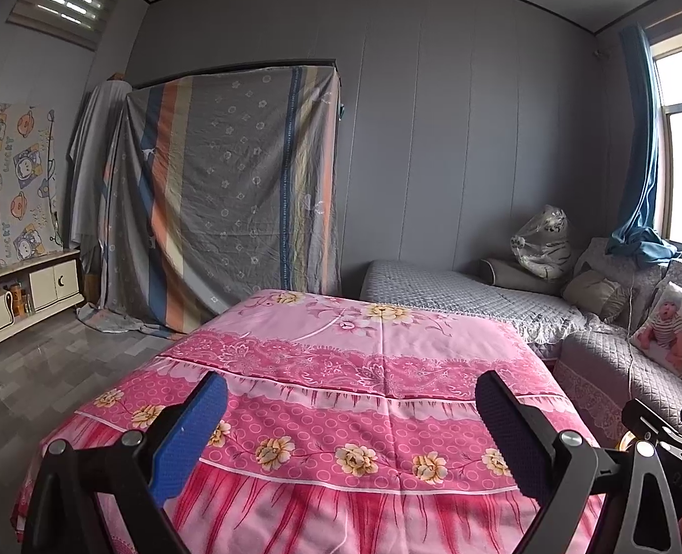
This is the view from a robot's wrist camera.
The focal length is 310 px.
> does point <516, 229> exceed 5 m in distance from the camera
no
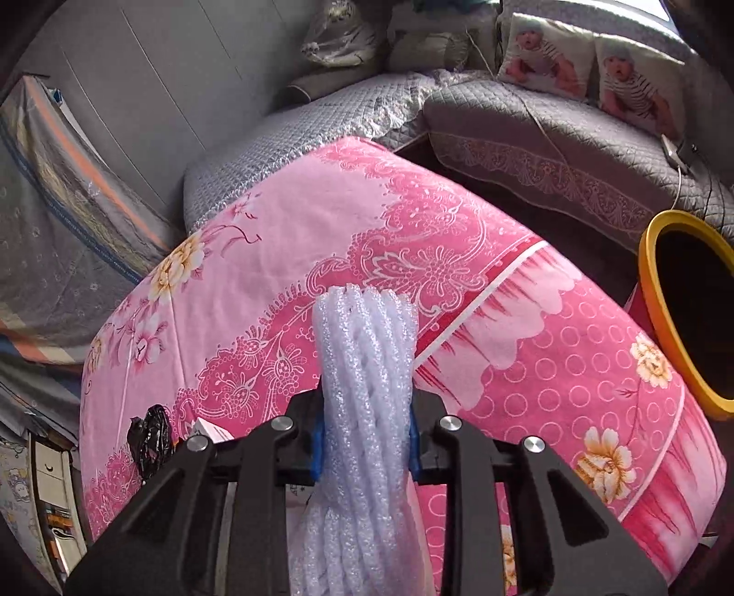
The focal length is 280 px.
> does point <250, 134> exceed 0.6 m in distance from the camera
yes
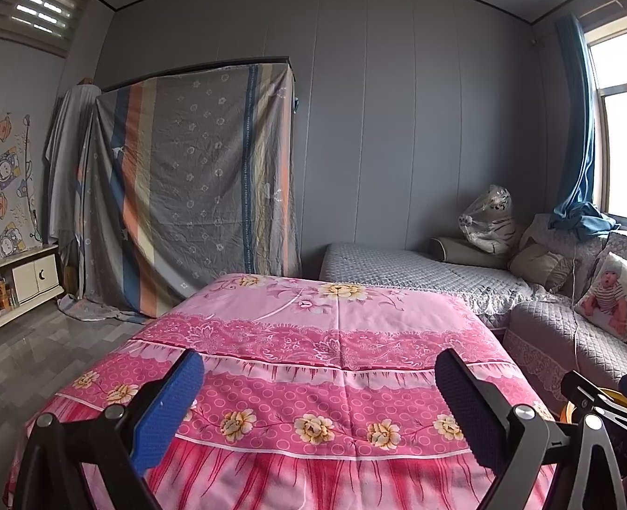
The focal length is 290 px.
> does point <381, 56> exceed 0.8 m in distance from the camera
yes
